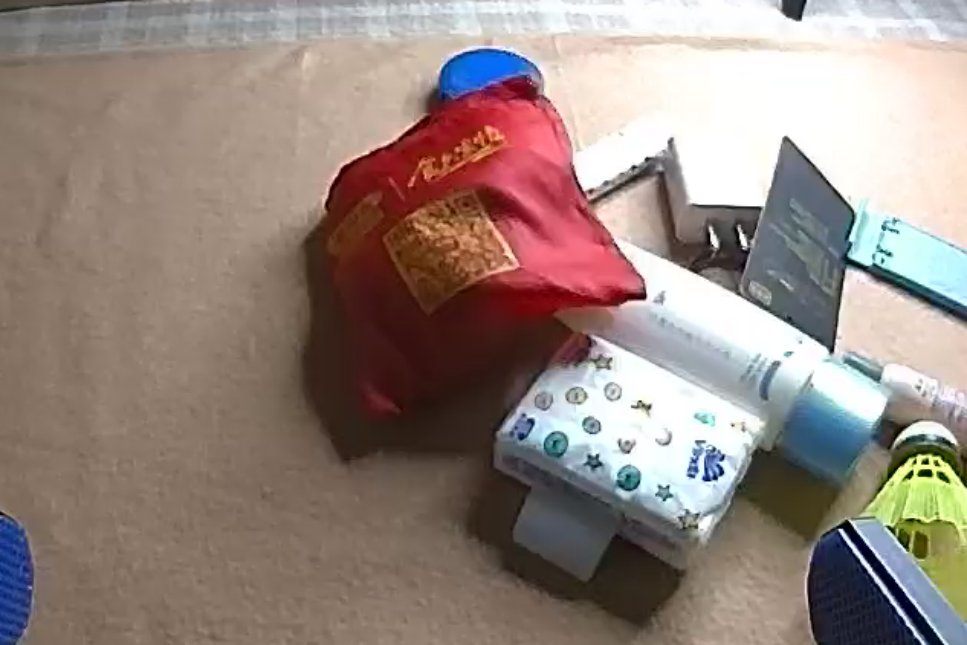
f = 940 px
> I want a half-size crop that excludes the shuttlecock. Which half do I discard, right or left?
right
> If a spotlight crossed the photo starting at the right edge, would it light the shuttlecock before or after lighting the centre?
before
